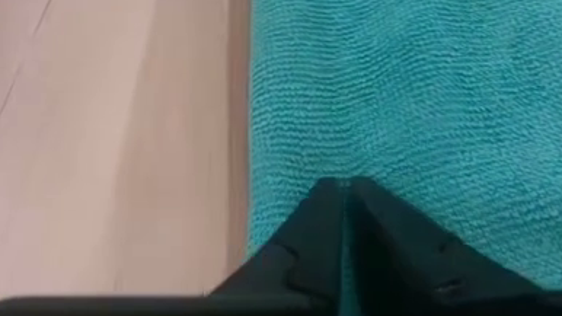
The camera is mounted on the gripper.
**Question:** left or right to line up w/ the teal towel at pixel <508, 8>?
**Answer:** I'd say right.

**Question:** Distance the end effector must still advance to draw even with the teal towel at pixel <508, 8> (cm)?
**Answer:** Something like 3.6 cm.

